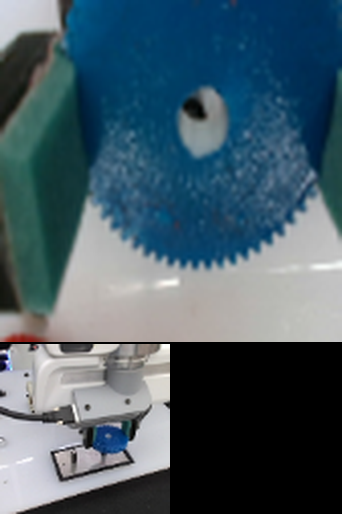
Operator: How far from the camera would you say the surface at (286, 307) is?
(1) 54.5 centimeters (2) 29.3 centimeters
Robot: (2) 29.3 centimeters
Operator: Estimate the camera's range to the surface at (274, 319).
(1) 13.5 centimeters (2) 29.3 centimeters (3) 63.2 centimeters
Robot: (2) 29.3 centimeters
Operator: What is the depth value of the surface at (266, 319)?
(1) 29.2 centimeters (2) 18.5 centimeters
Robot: (1) 29.2 centimeters
